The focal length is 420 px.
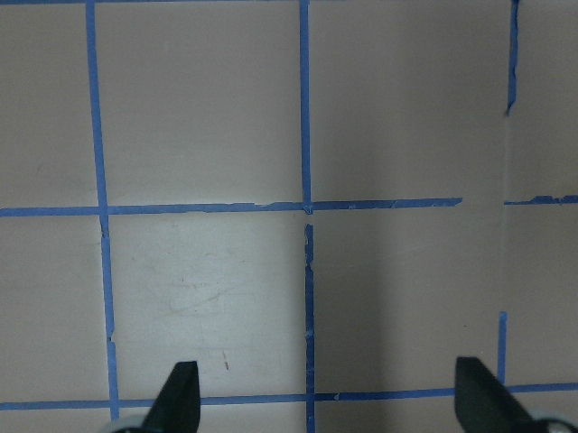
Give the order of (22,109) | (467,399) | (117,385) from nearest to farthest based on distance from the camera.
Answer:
(467,399) < (22,109) < (117,385)

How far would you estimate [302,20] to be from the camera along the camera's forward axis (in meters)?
0.476

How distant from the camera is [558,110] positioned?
0.497m

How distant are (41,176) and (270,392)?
0.376 meters

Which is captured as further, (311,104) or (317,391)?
(317,391)

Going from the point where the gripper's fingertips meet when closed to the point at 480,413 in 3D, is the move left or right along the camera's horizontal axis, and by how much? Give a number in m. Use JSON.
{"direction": "right", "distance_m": 0.044}

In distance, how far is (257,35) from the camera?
47.6 centimetres

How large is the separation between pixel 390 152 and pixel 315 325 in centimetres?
22.8

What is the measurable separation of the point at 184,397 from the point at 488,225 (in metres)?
0.469

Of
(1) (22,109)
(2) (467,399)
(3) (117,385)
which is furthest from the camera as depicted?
(3) (117,385)

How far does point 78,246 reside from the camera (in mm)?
495

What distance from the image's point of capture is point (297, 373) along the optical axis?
520 mm

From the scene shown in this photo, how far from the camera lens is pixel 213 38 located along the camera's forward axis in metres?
0.475

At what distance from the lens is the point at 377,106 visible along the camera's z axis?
0.489 m

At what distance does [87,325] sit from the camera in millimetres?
505

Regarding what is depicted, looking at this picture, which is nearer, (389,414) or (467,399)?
(467,399)

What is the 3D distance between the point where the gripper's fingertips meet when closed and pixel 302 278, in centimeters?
34.7

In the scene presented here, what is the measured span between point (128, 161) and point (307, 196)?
212 mm

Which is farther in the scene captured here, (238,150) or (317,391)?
(317,391)

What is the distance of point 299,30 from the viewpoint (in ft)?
1.566

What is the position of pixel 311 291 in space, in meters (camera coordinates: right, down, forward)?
(0.024, 0.090, 0.509)

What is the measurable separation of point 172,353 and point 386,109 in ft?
1.278

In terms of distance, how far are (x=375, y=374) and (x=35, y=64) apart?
0.543 meters

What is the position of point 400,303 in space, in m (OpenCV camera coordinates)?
(0.134, 0.105, 0.514)

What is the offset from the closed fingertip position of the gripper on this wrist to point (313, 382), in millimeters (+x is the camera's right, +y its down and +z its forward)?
(15, 148, 361)

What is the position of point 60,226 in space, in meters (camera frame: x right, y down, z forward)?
(-0.272, 0.010, 0.492)

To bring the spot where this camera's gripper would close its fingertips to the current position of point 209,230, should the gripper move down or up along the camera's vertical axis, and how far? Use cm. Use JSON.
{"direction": "up", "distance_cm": 4.3}
